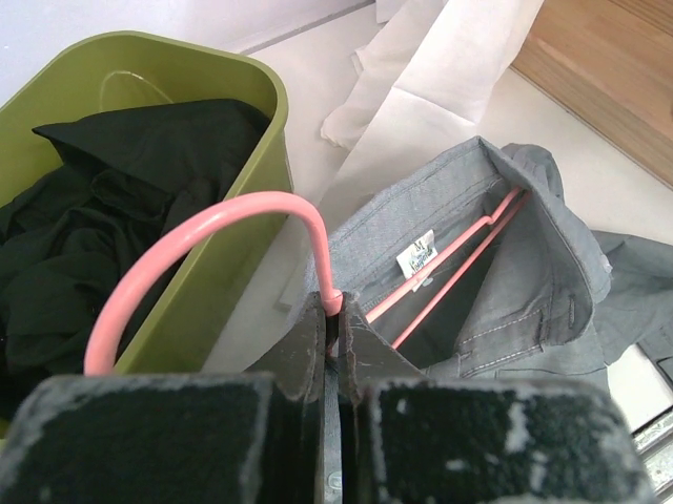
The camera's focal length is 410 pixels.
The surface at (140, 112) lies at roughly 16.3in from the camera.
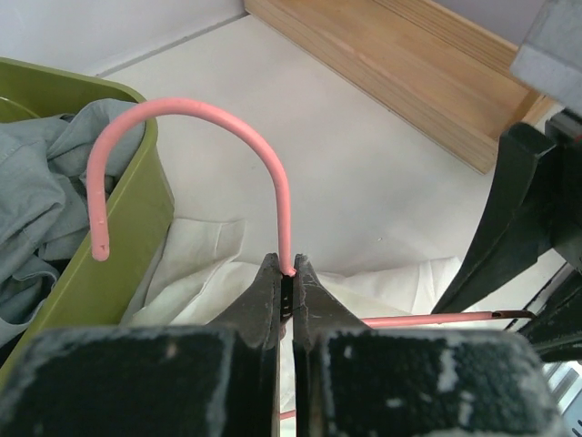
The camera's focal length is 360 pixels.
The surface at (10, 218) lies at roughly 10.7in from the camera.
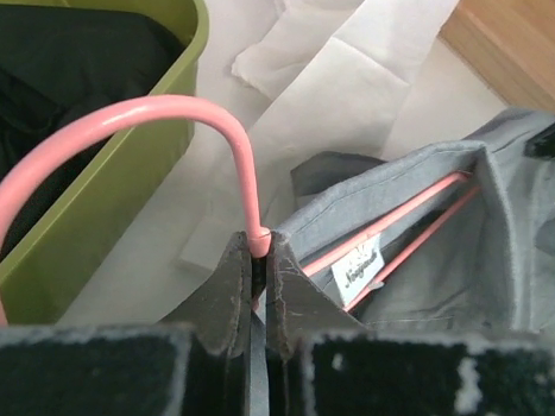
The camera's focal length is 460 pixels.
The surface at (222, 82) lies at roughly 22.4in from the camera.
